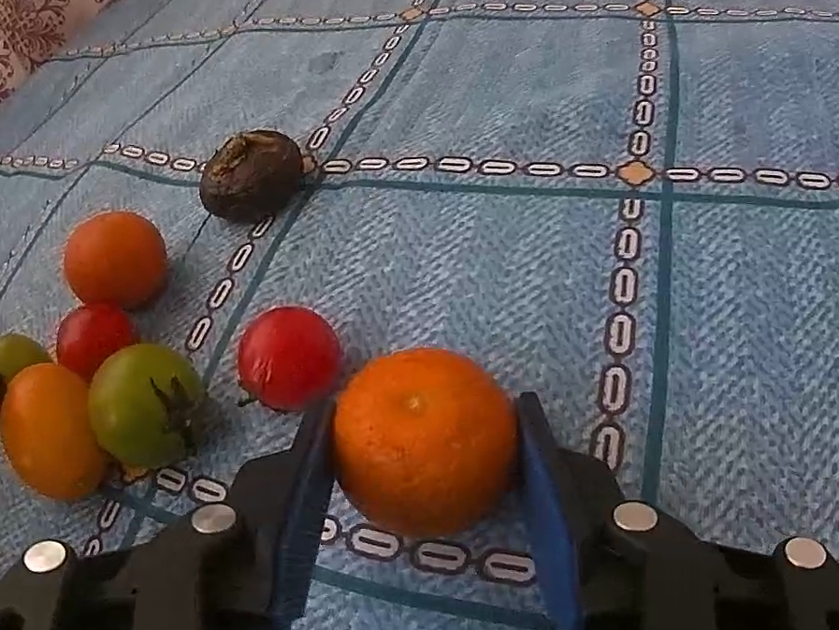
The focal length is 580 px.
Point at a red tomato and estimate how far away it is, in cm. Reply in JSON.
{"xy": [291, 356], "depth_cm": 14.1}
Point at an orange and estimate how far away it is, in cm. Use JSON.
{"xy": [424, 440], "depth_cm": 10.2}
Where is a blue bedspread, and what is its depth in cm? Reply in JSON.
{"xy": [801, 365], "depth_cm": 12.1}
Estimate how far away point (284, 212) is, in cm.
20.7
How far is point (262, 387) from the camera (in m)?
0.14
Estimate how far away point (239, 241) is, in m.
0.20
